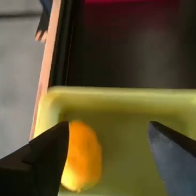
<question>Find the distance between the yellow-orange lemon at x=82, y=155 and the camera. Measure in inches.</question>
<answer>The depth of the yellow-orange lemon at x=82, y=155 is 7.4in.</answer>
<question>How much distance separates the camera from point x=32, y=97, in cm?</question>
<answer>Seen from the camera, point x=32, y=97 lies at a depth of 111.0cm.</answer>
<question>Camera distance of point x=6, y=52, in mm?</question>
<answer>Point x=6, y=52 lies at roughly 1241mm from the camera.</answer>
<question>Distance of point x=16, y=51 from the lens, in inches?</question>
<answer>From the lens, point x=16, y=51 is about 48.5in away.</answer>
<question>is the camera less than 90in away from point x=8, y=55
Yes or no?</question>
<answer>Yes</answer>
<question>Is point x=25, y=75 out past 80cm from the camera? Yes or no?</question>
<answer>Yes</answer>
